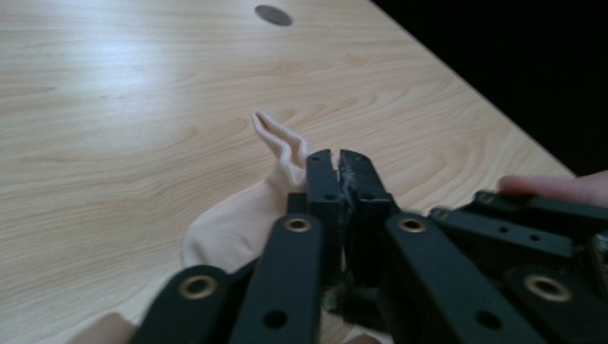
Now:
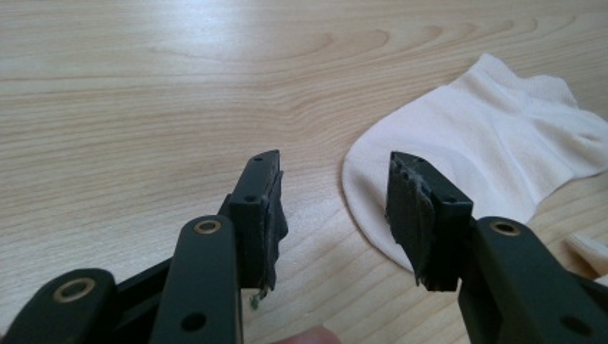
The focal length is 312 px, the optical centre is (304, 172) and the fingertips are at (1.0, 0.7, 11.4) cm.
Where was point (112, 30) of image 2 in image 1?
out of view
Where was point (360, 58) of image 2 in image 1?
[219, 144]
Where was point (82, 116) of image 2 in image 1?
out of view
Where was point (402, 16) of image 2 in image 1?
[261, 104]
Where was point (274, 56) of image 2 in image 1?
[142, 152]
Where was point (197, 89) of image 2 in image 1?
[67, 189]
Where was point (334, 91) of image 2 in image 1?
[193, 175]
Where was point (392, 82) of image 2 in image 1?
[245, 161]
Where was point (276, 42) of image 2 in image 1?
[144, 139]
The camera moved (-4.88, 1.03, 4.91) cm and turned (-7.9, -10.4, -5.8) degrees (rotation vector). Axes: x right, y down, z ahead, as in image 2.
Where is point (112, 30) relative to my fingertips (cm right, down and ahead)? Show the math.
In image 1: out of view, so can't triangulate
Depth by eye ≈ 14.3 cm
Right of the camera = (x - centre x) * depth / focal length = (112 - 304) * 14.3 / 312 = -8.8 cm
Down from the camera = (y - centre y) * depth / focal length = (30 - 172) * 14.3 / 312 = -6.5 cm
From the fingertips = (right, down, depth) - fingertips = (-8.8, -6.5, 14.3) - (1.0, 0.7, 11.4) = (-9.8, -7.2, 2.9) cm
Would closing now pinch that exact spot? no
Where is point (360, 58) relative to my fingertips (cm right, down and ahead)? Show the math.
In image 1: (219, 144)
Lens distortion: small
Corrected for the turn = (219, 144) rotated by (7.9, 10.4, 5.8) degrees = (282, 96)
Shift in x = 282 - 360 = -78 px
Pixels from centre = 282 - 304 = -22 px
Depth = (focal length * move right - pixels from centre * move ahead) / shift = (312 * (-4.88) - (-22) * 4.91) / (-78) = (-1522.56 - (-108.02)) / (-78) = -1414.54 / (-78) = 18.1 cm
Right of the camera = (x - centre x) * depth / focal length = (360 - 304) * 18.1 / 312 = 3.2 cm
Down from the camera = (y - centre y) * depth / focal length = (58 - 172) * 18.1 / 312 = -6.6 cm
From the fingertips = (right, down, depth) - fingertips = (3.2, -6.6, 18.1) - (1.0, 0.7, 11.4) = (2.2, -7.3, 6.7) cm
Would closing now pinch that exact spot? no
